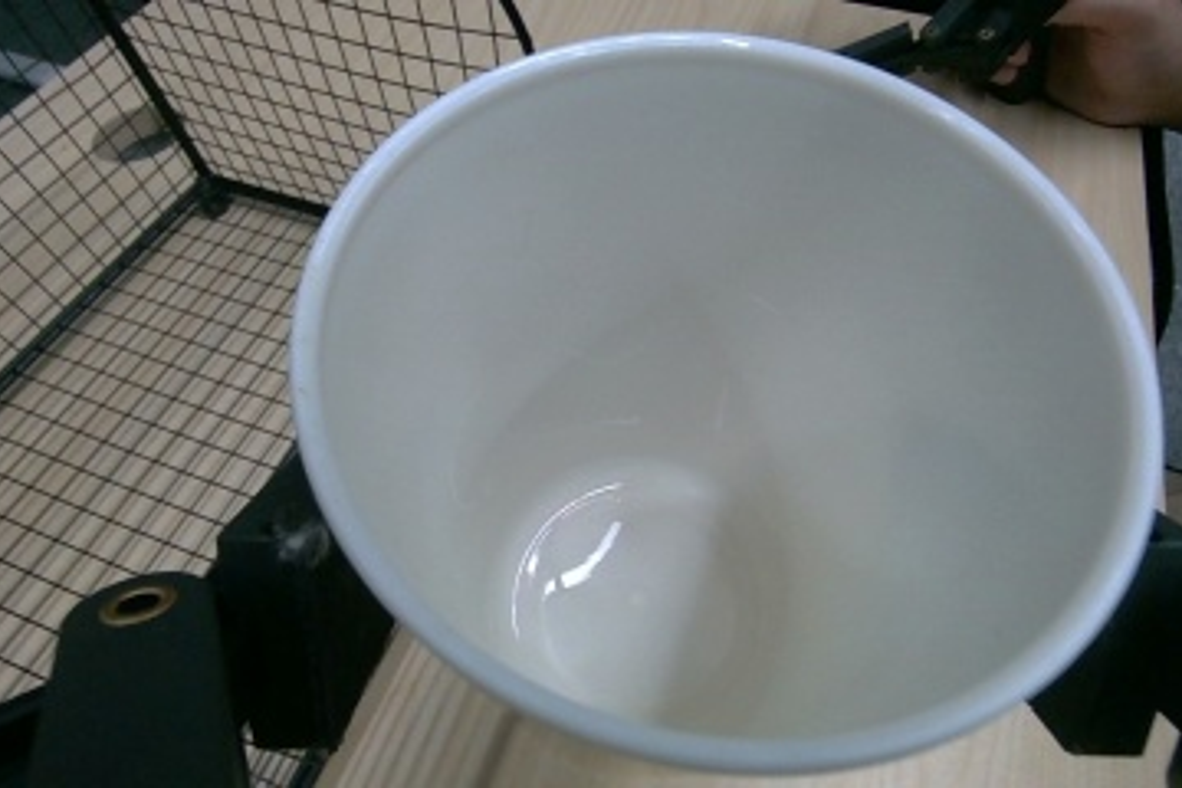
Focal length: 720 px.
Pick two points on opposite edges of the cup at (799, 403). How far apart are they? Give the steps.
Physical size ≈ 6.1 cm
Edge pixels: (297, 403), (1160, 403)
Apparent size = 1160 - 297 = 863 px
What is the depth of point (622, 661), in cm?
11.8
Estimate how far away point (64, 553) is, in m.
0.259
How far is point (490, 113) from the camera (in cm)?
6.3
